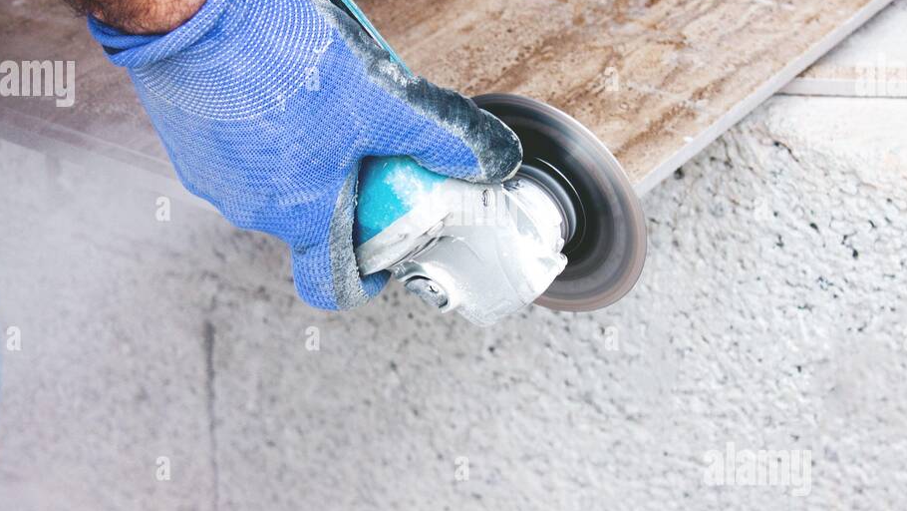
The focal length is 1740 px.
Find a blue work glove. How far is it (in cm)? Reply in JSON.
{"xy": [296, 119], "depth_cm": 77.0}
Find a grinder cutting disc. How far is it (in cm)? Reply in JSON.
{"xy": [579, 201], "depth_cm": 91.1}
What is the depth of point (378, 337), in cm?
108.4
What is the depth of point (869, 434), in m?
0.977
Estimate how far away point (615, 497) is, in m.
1.058
